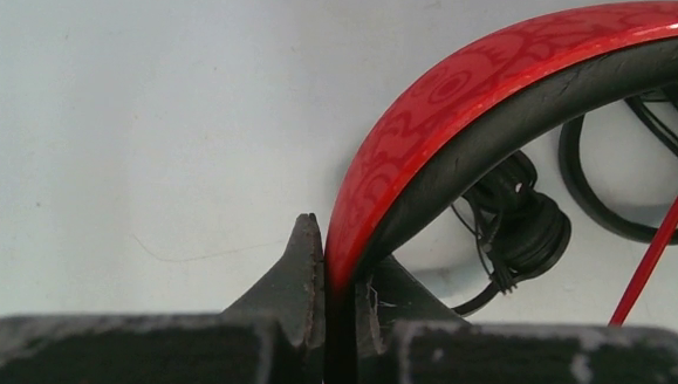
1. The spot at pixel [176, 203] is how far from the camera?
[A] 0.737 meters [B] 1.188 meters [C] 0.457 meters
[C]
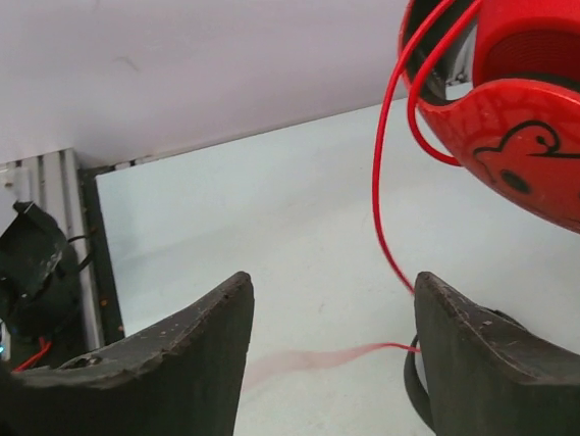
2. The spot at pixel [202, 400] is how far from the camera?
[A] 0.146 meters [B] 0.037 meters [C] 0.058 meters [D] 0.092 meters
[D]
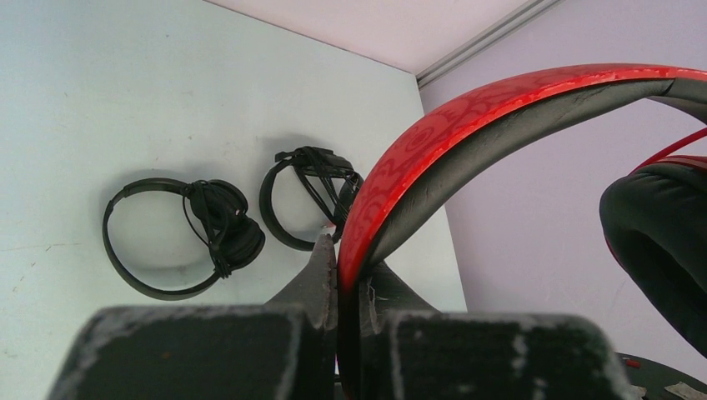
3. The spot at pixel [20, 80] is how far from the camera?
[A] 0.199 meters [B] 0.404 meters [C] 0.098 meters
[B]
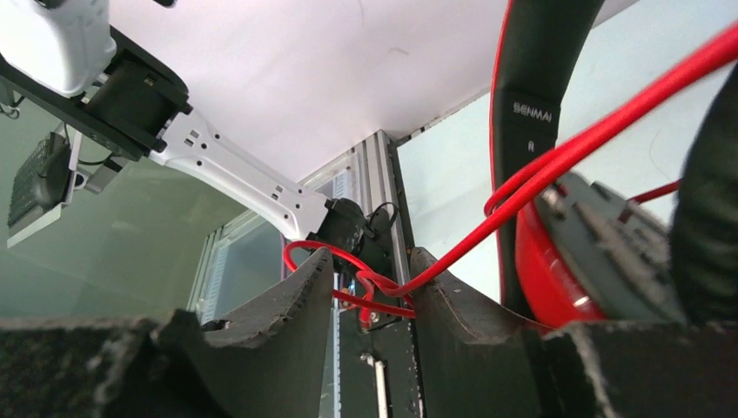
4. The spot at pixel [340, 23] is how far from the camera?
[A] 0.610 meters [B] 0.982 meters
[A]
